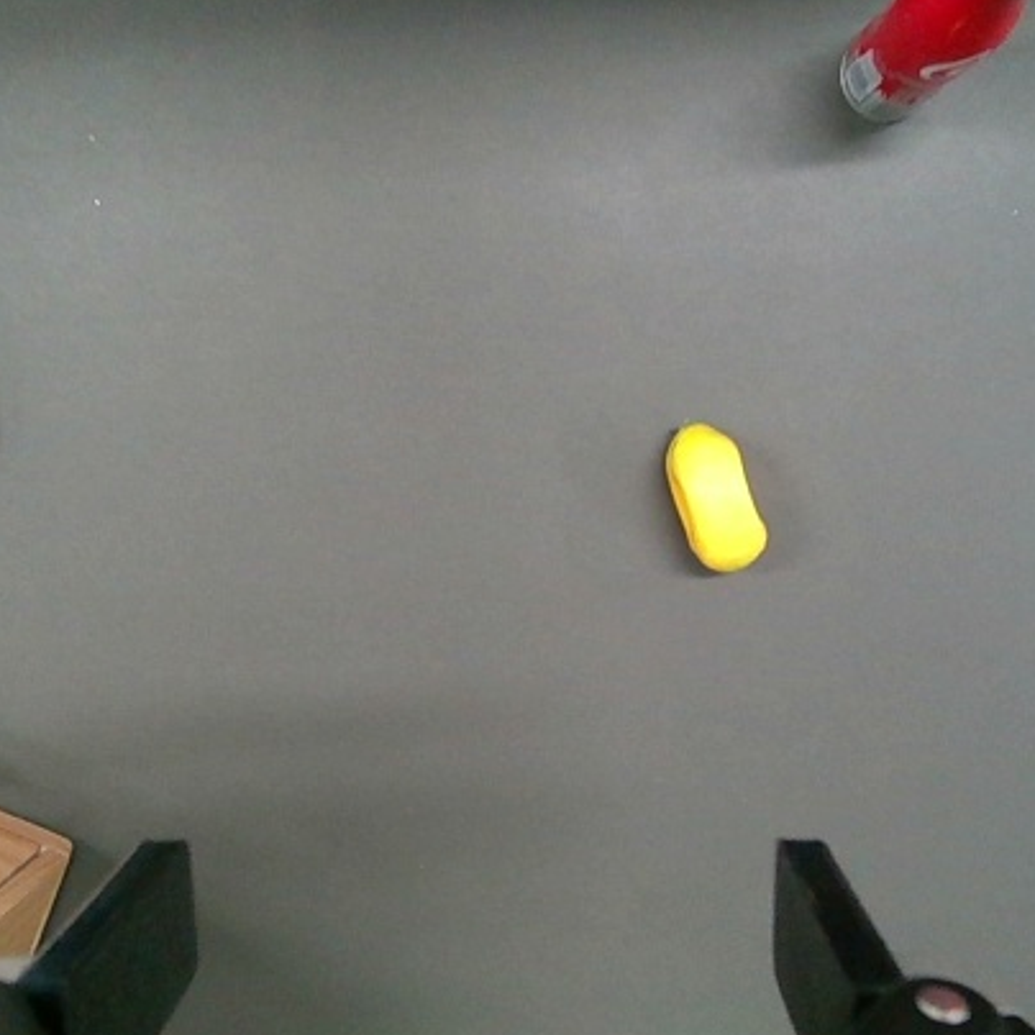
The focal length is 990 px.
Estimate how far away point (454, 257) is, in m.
0.566
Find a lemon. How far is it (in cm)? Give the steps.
Location: (718, 498)
Endpoints: (687, 424), (737, 569)
Apparent size = √((737 − 687)² + (569 − 424)²) = 153 px
Actual size ≈ 8.5 cm
Depth = focal length × actual size ÷ apparent size = 990 × 8.5 ÷ 153 = 55.0 cm
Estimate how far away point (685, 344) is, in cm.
57.1
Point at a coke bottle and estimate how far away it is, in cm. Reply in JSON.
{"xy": [954, 19], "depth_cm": 42.4}
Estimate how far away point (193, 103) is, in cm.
55.5
